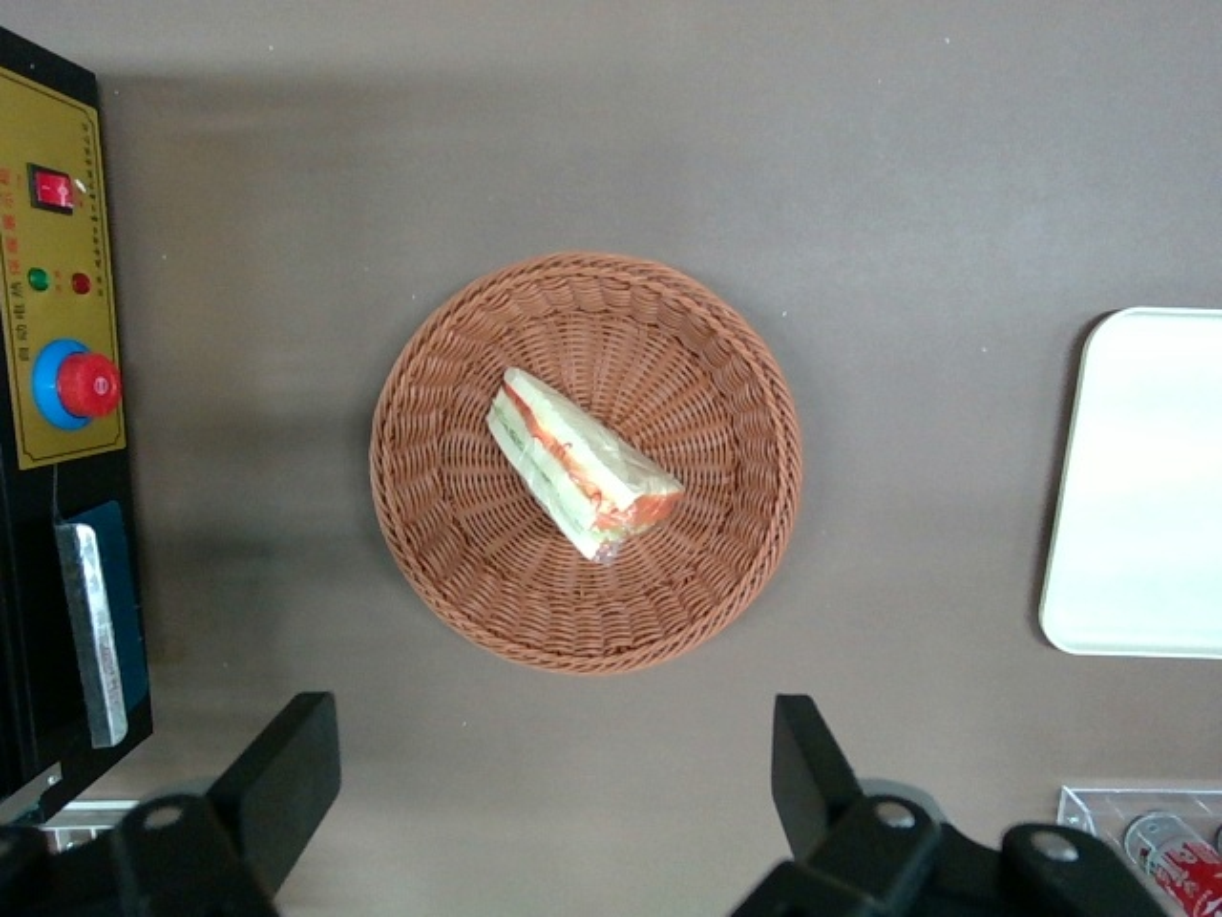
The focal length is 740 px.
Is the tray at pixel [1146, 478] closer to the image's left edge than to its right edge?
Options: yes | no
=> no
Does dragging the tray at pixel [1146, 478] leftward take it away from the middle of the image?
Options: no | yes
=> no
